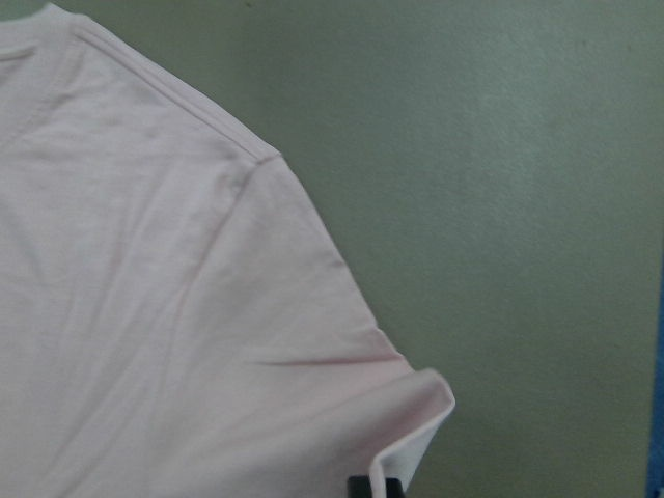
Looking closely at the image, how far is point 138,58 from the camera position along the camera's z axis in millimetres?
249

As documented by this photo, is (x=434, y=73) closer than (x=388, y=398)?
No

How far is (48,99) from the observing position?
24.9 cm

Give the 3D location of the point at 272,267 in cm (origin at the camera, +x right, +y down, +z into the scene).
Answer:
(-2.8, 0.9, 22.0)

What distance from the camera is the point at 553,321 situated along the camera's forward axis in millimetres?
204

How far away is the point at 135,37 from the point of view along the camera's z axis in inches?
9.99

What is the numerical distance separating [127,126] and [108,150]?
16mm

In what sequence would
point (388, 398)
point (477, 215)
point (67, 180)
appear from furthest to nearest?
point (67, 180) → point (477, 215) → point (388, 398)

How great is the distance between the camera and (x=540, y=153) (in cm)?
22.0

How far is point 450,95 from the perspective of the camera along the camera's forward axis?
230mm

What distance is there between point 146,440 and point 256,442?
2.00 inches

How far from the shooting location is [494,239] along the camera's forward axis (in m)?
0.214

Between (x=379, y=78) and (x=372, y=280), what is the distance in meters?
0.100

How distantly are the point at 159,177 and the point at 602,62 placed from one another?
8.63 inches

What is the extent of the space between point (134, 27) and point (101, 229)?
11.2 centimetres

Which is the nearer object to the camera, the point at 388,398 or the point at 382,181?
the point at 388,398

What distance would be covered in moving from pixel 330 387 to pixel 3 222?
180 millimetres

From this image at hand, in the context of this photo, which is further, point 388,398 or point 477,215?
point 477,215

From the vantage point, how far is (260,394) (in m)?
0.208

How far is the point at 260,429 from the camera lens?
20.0cm

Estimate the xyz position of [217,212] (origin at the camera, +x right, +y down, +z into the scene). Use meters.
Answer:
(-0.055, -0.017, 0.228)

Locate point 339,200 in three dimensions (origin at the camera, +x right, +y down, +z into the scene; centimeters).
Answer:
(0.3, -2.2, 22.4)

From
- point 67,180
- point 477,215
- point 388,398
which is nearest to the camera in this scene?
point 388,398
